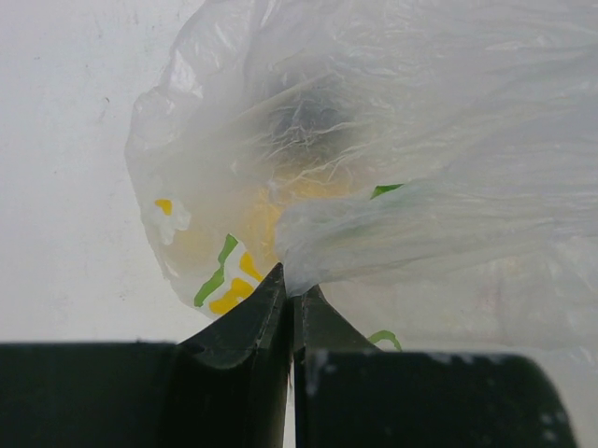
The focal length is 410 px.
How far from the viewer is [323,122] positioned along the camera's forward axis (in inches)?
12.09

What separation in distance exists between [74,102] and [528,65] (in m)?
0.36

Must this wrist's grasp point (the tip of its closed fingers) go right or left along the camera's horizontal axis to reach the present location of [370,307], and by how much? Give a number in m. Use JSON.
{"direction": "right", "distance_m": 0.055}

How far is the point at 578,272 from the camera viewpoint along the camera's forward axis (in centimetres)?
28.6

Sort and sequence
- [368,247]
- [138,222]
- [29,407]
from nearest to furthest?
[29,407] → [368,247] → [138,222]

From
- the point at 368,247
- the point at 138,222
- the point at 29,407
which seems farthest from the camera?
the point at 138,222

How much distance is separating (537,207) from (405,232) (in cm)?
10.0

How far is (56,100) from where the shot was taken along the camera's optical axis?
0.34 m

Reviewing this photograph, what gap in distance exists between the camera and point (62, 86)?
34.0 centimetres

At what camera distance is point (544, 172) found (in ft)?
0.96

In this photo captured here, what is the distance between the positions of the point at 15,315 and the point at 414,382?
391 millimetres

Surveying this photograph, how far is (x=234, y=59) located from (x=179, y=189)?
109 millimetres

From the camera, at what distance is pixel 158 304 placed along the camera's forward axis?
320 millimetres

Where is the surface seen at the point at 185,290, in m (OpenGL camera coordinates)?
(-0.087, -0.051, -0.311)

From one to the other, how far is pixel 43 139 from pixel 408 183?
30.0 centimetres

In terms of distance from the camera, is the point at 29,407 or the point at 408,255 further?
the point at 408,255

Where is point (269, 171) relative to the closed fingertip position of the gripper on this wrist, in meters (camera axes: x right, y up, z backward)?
(-0.020, 0.059, -0.160)

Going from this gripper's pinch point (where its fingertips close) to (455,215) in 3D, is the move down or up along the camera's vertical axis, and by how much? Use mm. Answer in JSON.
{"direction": "up", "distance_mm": 25}

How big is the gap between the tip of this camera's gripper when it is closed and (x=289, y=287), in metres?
0.03

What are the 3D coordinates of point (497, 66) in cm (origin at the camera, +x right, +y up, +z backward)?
(14.8, 11.7, -29.7)

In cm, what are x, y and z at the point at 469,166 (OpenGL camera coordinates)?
(12.6, 4.2, -29.6)

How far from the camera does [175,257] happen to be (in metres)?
0.31

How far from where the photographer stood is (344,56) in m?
0.30

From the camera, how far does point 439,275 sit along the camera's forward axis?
296 millimetres

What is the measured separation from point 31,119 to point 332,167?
25.6 cm

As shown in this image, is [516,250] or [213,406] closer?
[213,406]
